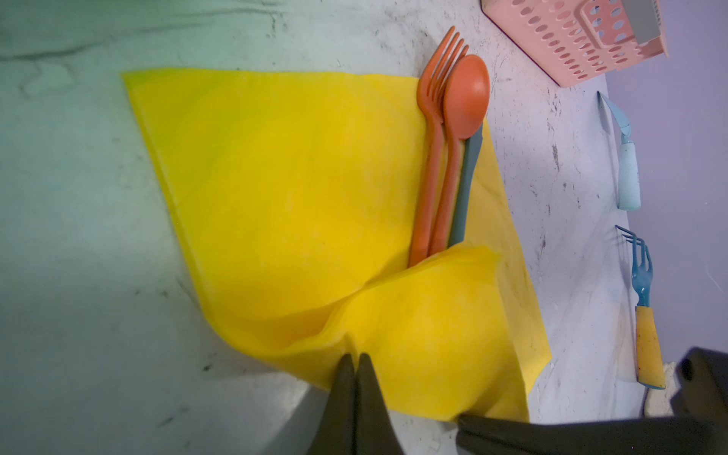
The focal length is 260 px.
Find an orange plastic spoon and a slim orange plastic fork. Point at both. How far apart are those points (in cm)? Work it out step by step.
Orange plastic spoon: pixel (468, 82), depth ≈ 14.8 cm
Slim orange plastic fork: pixel (430, 87), depth ≈ 14.2 cm
Offset across the image ≈ 2.5 cm
Depth offset = 14.8 - 14.2 = 0.6 cm
Straight-line distance = √(offset across the image² + depth offset²) = √(2.5² + 0.6²) = 2.6 cm
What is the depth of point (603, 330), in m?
0.294
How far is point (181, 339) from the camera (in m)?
0.071
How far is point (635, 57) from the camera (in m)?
0.254
